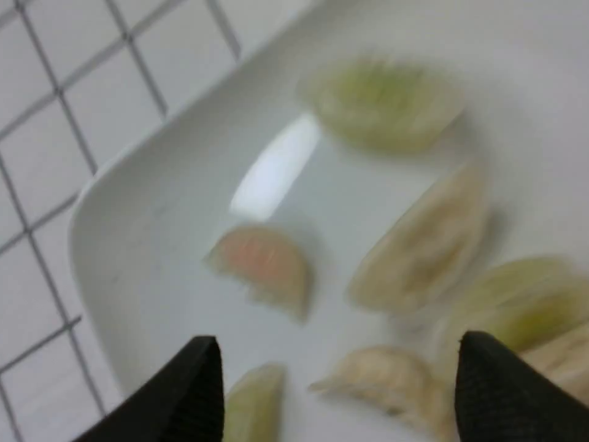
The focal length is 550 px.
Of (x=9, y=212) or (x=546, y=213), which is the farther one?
(x=9, y=212)

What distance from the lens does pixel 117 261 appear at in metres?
0.25

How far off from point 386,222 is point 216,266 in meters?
0.07

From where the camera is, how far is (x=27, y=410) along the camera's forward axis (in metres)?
0.27

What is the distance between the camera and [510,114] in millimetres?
204

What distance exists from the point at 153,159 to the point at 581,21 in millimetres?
175

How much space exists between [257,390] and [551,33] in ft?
0.58

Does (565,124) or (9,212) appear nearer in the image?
(565,124)

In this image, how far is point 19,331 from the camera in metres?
0.27

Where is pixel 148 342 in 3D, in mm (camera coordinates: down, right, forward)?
(53, -64, 245)

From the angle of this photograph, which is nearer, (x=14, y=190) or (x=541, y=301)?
(x=541, y=301)

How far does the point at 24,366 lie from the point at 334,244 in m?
0.17

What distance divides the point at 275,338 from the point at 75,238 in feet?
0.33

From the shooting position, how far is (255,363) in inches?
9.10

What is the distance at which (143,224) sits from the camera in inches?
9.79

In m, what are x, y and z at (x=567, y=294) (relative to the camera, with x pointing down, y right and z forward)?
(0.026, 0.095, 0.191)

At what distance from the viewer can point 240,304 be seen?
235 millimetres

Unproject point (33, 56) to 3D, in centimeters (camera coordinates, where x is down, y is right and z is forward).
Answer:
(-8.0, -12.7, 27.6)

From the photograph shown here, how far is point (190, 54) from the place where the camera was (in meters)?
0.25

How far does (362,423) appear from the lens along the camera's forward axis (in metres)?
0.22

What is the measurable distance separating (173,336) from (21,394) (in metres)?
0.09
